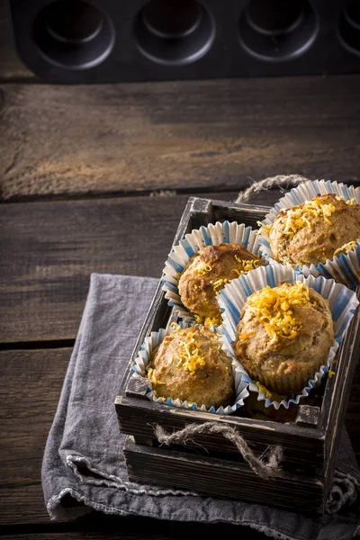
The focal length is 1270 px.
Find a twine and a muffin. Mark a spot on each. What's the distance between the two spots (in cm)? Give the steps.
Twine: at (235, 438), depth ~ 79.1 cm
Muffin: at (284, 337), depth ~ 80.2 cm
Difference in the image plane ~ 7.0 cm
Depth difference = 80.2 - 79.1 = 1.1 cm
Distance = sqrt(difference in the image plane**2 + depth difference**2) = sqrt(7.0**2 + 1.1**2) = 7.1 cm
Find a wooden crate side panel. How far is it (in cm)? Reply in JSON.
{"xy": [247, 428], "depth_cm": 80.0}
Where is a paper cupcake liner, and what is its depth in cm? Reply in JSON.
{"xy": [177, 402], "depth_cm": 80.9}
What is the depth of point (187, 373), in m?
0.819
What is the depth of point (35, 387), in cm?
99.9
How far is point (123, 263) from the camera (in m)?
1.121
